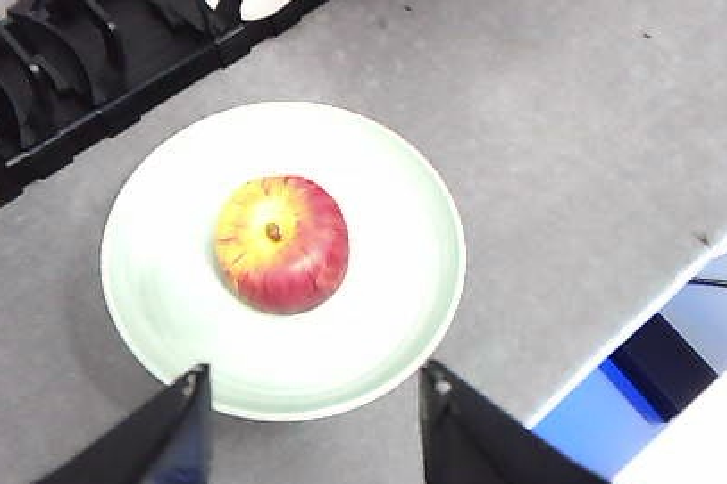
the apple side relative to gripper (left/right): left
the rack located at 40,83 lateral position vs fingertips: 15.6 cm left
side offset from the gripper to the plate located at 317,363: 0.1 cm left
remaining stroke from the gripper tips to the plate located at 317,363: 27.8 cm
